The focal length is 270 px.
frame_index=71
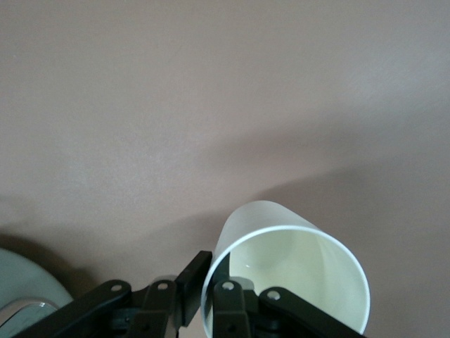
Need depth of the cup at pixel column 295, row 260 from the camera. 21.3 centimeters
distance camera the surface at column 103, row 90 26.9 centimeters
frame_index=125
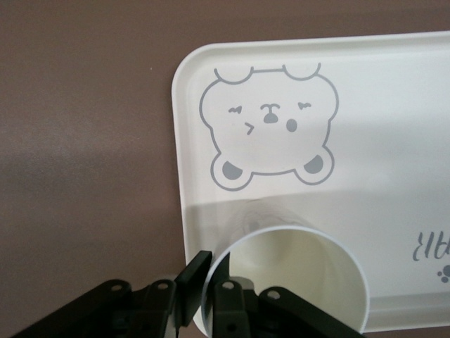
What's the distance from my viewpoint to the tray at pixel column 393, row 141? 20.7 centimeters
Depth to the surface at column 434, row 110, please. 20.6 centimeters
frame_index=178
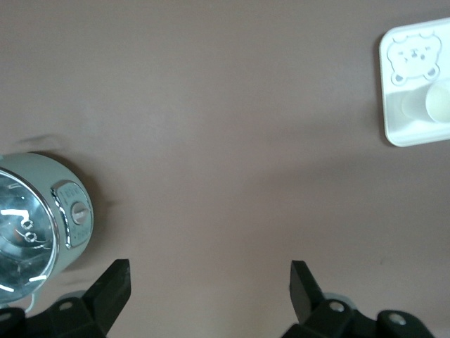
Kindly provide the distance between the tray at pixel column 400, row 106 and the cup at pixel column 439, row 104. 6.1 centimeters
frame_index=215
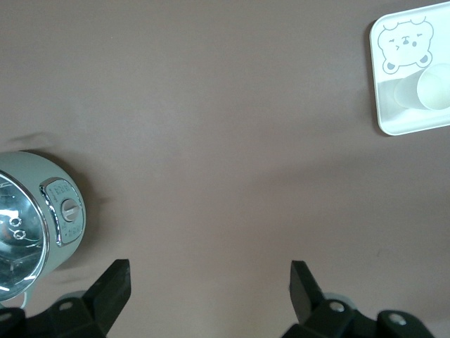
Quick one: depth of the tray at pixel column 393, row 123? 53.0 centimeters
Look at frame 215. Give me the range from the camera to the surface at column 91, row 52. 51.4 centimeters
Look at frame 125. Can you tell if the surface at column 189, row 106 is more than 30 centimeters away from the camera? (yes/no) no
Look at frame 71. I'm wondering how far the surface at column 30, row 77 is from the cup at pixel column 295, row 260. 30.3 centimeters
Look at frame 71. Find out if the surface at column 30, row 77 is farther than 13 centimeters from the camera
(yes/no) yes
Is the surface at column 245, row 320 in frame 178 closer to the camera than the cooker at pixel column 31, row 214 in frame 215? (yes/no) no
